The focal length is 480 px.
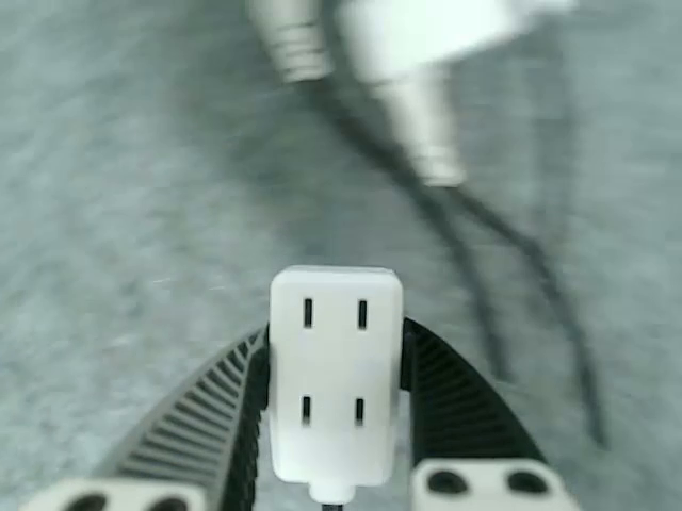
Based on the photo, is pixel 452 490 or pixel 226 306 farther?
pixel 226 306

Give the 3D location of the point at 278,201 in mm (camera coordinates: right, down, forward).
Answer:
(-21, -19, 166)

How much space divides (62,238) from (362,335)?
0.122 m

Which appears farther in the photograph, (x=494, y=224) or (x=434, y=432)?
(x=494, y=224)

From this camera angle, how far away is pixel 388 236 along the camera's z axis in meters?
0.170

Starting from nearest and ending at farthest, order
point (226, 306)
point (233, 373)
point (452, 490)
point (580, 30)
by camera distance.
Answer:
1. point (452, 490)
2. point (233, 373)
3. point (580, 30)
4. point (226, 306)

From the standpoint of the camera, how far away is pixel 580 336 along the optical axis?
181 millimetres

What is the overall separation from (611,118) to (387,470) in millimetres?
129

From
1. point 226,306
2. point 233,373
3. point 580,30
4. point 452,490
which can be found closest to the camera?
point 452,490

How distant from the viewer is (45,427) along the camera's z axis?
0.647ft

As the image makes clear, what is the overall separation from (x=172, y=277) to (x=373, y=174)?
82 millimetres

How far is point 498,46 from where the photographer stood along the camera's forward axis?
150 mm

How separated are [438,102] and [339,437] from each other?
3.82 inches

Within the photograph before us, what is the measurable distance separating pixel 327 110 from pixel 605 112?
89mm

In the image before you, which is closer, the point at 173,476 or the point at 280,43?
the point at 173,476

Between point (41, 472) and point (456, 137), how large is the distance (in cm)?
21.7

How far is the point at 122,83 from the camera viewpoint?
0.509 ft

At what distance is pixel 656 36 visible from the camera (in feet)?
0.484

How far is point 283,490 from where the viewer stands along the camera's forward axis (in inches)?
8.03

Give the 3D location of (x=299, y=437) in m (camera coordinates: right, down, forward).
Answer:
(-0.010, 0.044, 0.118)

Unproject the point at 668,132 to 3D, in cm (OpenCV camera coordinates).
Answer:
(10.7, -4.1, 15.6)

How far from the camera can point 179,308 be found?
179mm

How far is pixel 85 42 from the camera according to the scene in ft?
0.497
